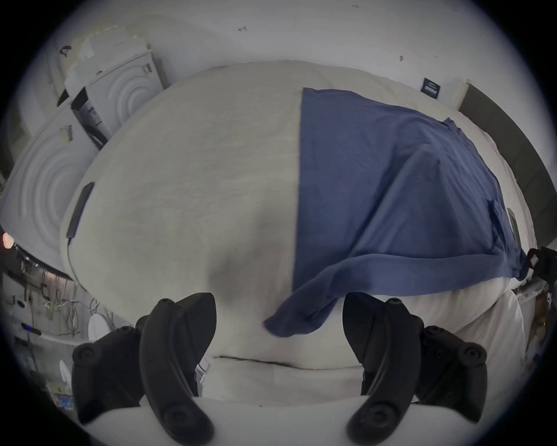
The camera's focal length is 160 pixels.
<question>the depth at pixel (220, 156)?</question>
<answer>Approx. 8.1 inches.</answer>
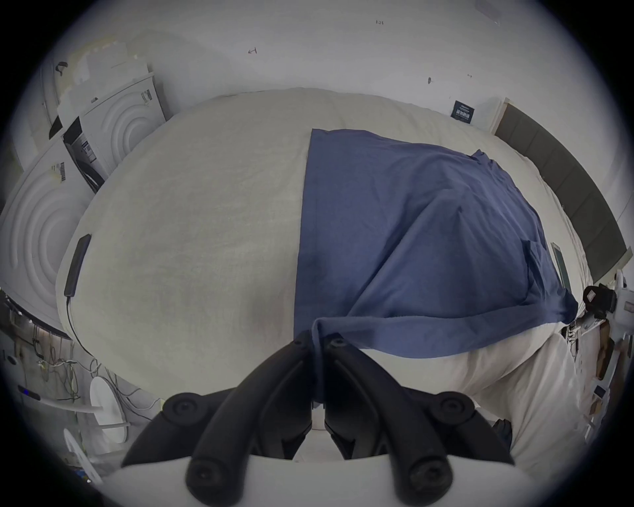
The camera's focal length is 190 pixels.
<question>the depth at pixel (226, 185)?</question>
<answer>Approx. 11.0 inches.</answer>
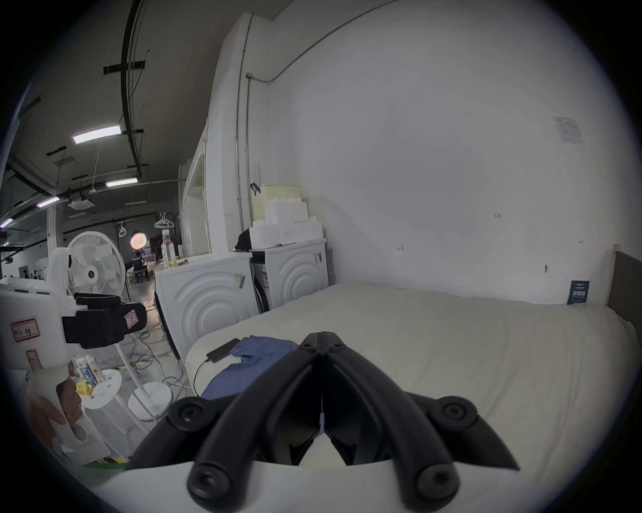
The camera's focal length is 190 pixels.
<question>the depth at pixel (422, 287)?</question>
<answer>Approx. 44.5 inches.</answer>
